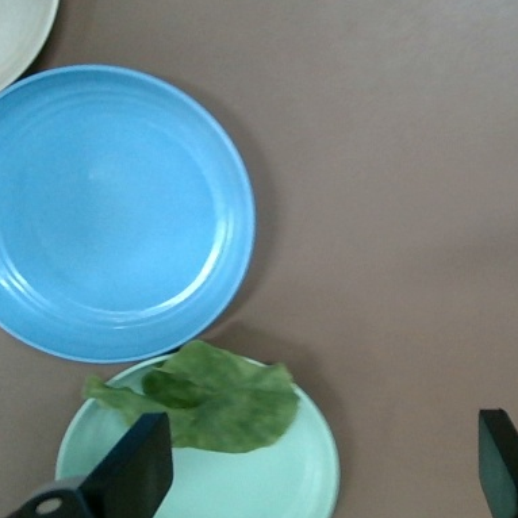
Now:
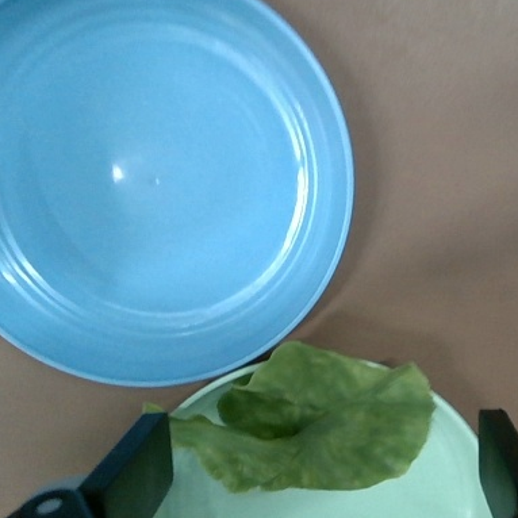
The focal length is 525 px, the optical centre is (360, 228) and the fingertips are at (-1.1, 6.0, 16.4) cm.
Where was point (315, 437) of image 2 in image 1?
[210, 411]
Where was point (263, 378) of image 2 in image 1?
[174, 363]
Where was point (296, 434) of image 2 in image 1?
[195, 407]
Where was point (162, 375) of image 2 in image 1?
[103, 355]
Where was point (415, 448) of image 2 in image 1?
[284, 426]
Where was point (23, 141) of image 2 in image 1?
[20, 178]
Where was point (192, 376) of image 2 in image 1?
[125, 358]
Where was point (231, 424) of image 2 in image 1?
[150, 395]
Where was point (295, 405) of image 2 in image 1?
[197, 386]
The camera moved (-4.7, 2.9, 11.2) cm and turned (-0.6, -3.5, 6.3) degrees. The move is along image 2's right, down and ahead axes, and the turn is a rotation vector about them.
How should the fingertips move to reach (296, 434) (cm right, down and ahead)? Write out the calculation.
In image 1: (195, 407)
Lens distortion: small
With the camera's turn undone = (195, 407) rotated by (0.6, 3.5, -6.3) degrees = (250, 413)
Parallax in x = 250 − 296 = -46 px
Pixels from centre = 250 − 360 = -110 px
Depth = (focal length × move right − pixels from centre × move ahead) / parallax = (525 × (-4.7) − (-110) × 11.2) / (-46) = (-2467.5 − (-1232)) / (-46) = -1235.5 / (-46) = 26.9 cm
Right of the camera = (x − centre x) × depth / focal length = (296 − 360) × 26.9 / 525 = -3.3 cm
Down from the camera = (y − centre y) × depth / focal length = (434 − 228) × 26.9 / 525 = 10.6 cm
Offset = (right, down, depth) − fingertips = (-3.3, 10.6, 26.9) − (-1.1, 6.0, 16.4) = (-2.2, 4.6, 10.5) cm
Between the fingers? no
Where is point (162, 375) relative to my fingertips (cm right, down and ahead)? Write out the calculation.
In image 1: (103, 355)
Lens distortion: small
With the camera's turn undone = (103, 355) rotated by (0.6, 3.5, -6.3) degrees = (157, 371)
Parallax in x = 157 − 162 = -5 px, too small to triangulate
Depth by eye ≈ 25.8 cm
Right of the camera = (x − centre x) × depth / focal length = (162 − 360) × 25.8 / 525 = -9.7 cm
Down from the camera = (y − centre y) × depth / focal length = (375 − 228) × 25.8 / 525 = 7.2 cm
Offset = (right, down, depth) − fingertips = (-9.7, 7.2, 25.8) − (-1.1, 6.0, 16.4) = (-8.6, 1.2, 9.4) cm
Between the fingers? no
